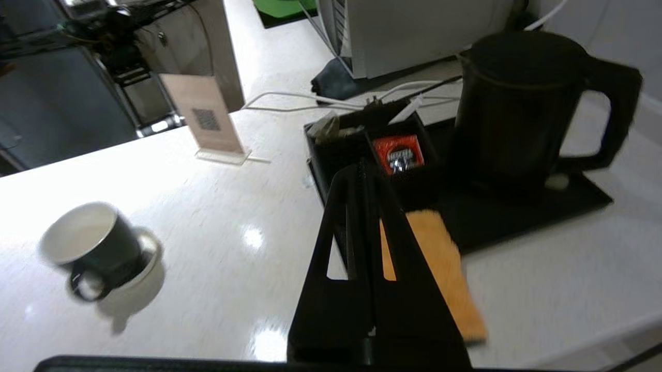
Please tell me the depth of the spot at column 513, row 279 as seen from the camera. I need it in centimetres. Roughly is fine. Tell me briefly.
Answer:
Looks like 37cm.
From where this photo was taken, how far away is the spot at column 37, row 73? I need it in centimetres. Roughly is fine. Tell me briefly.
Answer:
About 139cm from the camera.
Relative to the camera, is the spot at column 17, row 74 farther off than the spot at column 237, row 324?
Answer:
yes
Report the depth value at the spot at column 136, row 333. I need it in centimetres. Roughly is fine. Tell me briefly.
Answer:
Estimated at 40cm.
